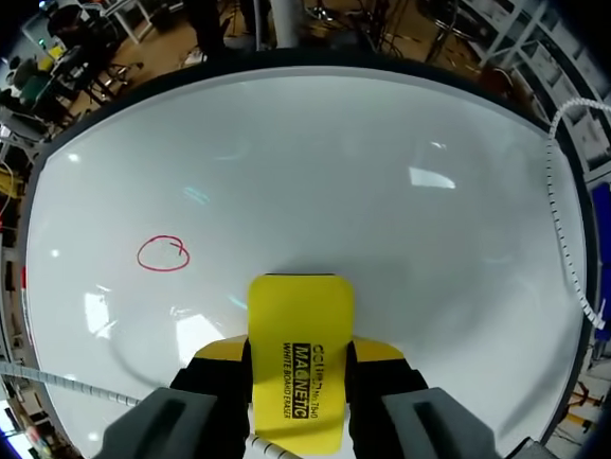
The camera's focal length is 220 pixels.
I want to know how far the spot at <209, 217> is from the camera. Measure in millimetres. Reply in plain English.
The camera sees the spot at <209, 217> at a depth of 133 mm.
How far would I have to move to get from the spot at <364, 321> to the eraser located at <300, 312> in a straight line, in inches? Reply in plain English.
The straight-line distance between the spot at <364, 321> and the eraser located at <300, 312> is 2.0 in.
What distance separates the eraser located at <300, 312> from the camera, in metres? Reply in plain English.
The z-distance from the camera to the eraser located at <300, 312> is 0.088 m.
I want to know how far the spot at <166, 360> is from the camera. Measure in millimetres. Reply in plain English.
The spot at <166, 360> sits 115 mm from the camera.
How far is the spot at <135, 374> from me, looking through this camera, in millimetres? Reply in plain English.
The distance between the lens and the spot at <135, 374> is 111 mm.
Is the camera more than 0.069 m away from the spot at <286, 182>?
yes
